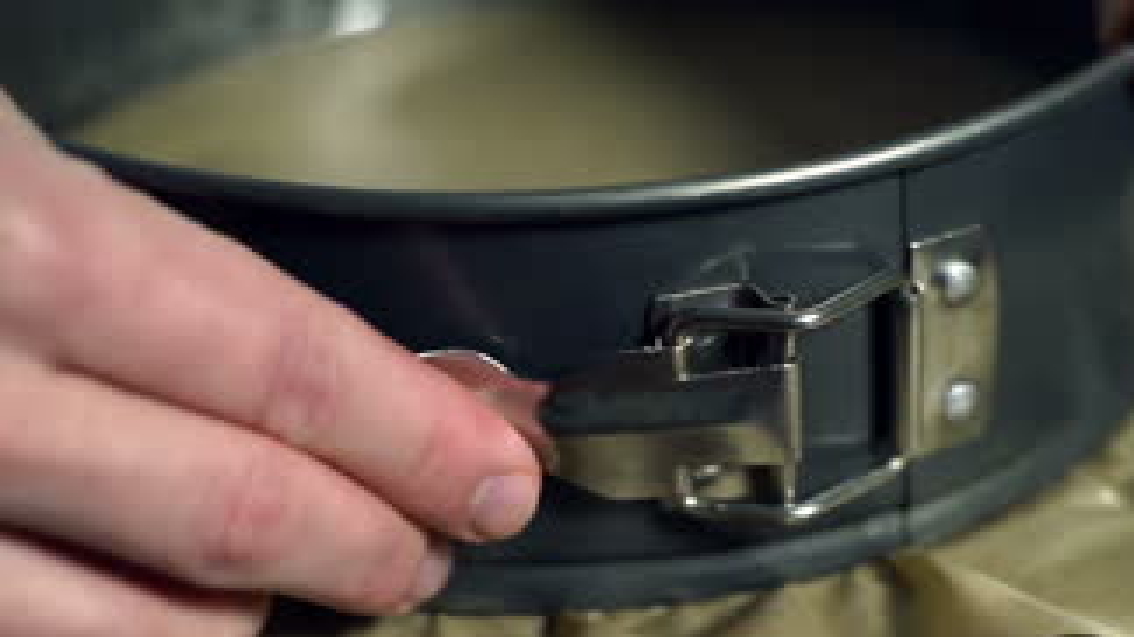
In this image, the depth of the metal latch at (754, 390) is roughly 36 centimeters.
